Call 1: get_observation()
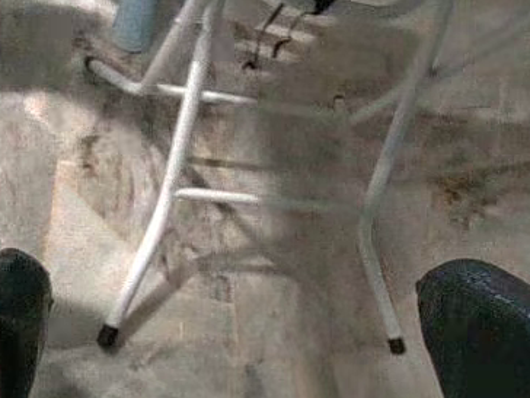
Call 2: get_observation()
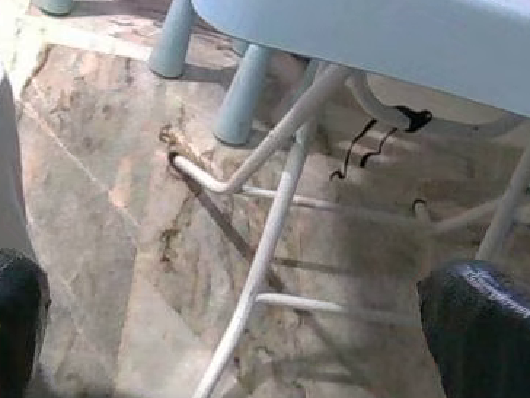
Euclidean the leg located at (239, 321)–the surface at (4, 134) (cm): 55
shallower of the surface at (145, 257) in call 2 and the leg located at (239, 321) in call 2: leg located at (239, 321) in call 2
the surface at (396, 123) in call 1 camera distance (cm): 93
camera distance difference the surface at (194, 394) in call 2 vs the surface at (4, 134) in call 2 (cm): 47
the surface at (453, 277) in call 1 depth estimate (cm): 9
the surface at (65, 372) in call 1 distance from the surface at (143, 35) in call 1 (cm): 72
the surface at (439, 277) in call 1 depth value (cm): 10
